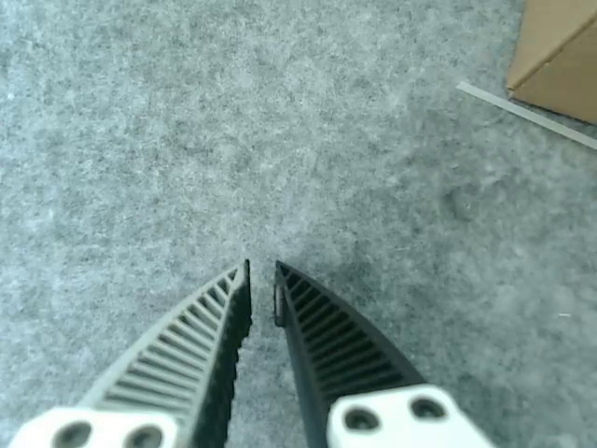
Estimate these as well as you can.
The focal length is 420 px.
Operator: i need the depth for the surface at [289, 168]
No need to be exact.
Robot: 0.15 meters.
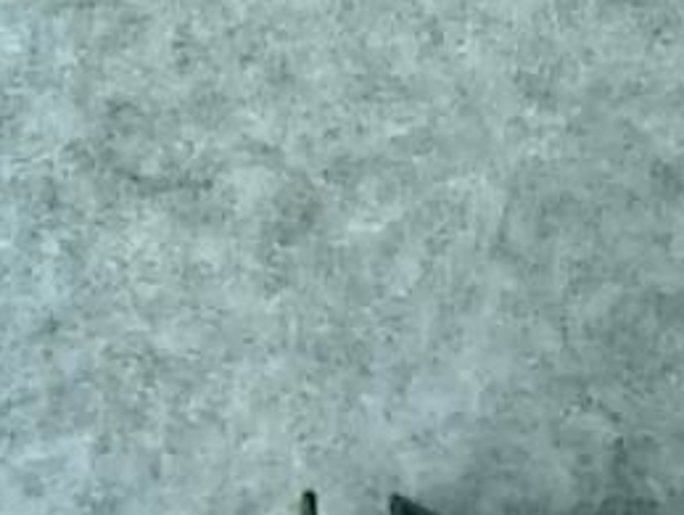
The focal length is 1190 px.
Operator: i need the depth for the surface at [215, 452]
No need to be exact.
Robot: 0.14 meters.
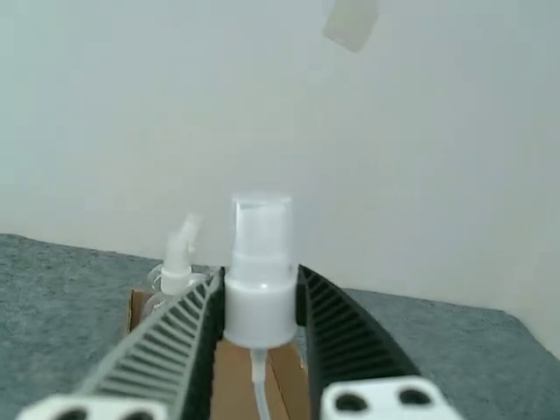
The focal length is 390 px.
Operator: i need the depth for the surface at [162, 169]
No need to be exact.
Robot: 0.54 meters.
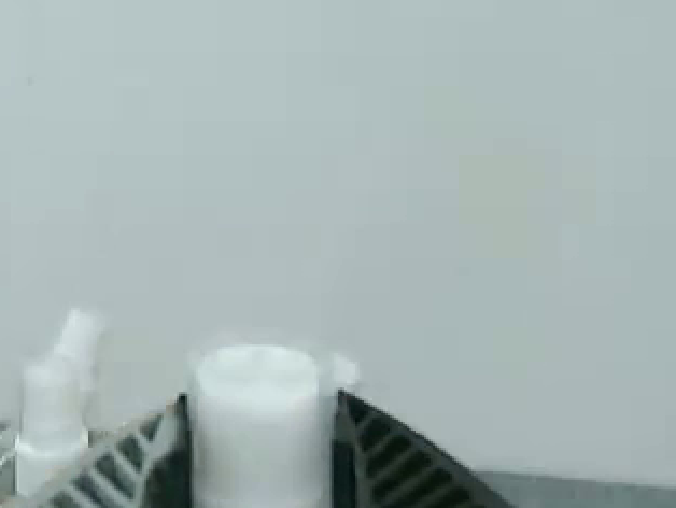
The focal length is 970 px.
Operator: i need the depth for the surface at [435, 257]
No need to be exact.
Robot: 0.63 meters.
